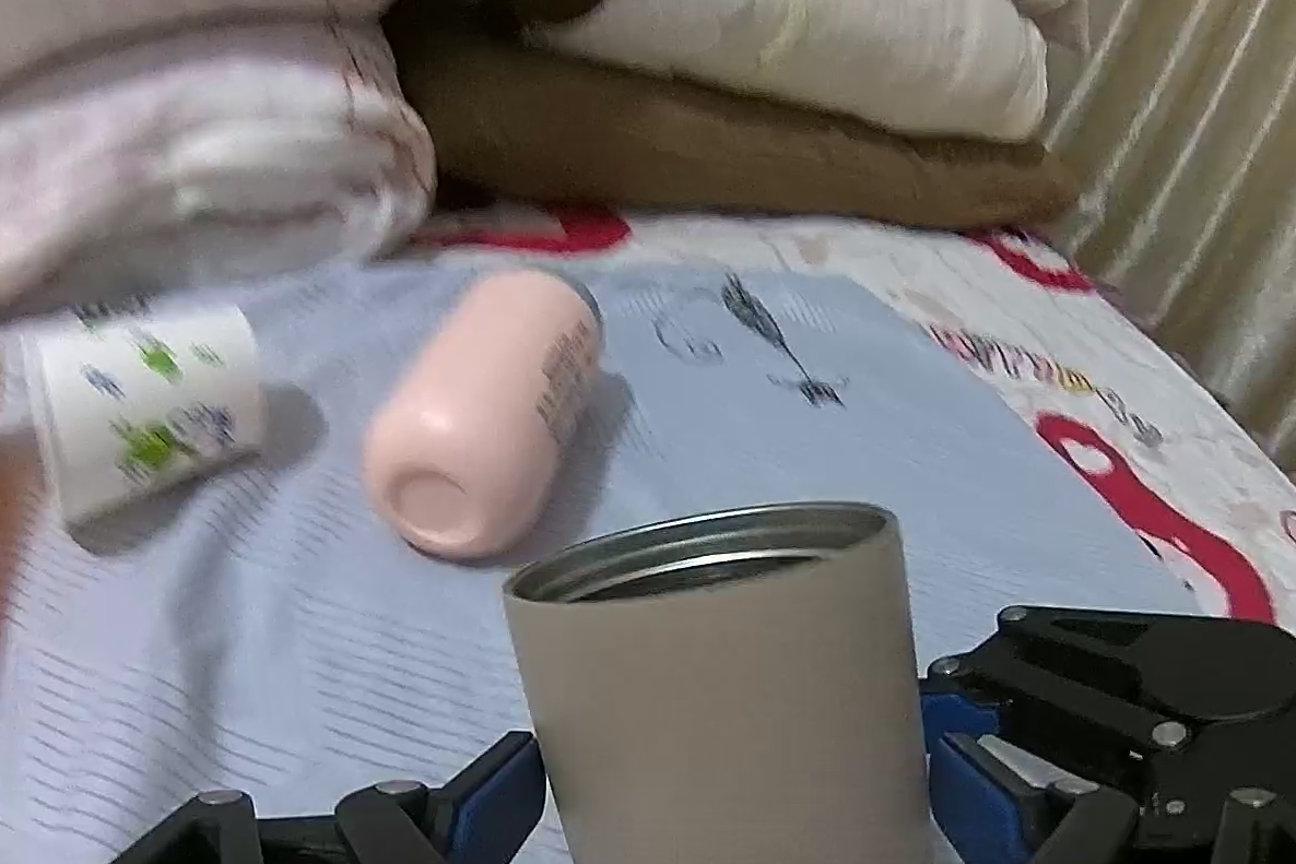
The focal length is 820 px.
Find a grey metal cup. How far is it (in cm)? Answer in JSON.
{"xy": [722, 681], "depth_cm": 10.9}
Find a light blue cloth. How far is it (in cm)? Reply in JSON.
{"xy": [243, 631], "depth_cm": 21.0}
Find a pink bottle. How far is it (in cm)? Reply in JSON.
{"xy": [461, 453], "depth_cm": 22.6}
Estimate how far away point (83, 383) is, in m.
0.182
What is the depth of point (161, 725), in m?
0.176
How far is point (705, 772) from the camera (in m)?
0.114
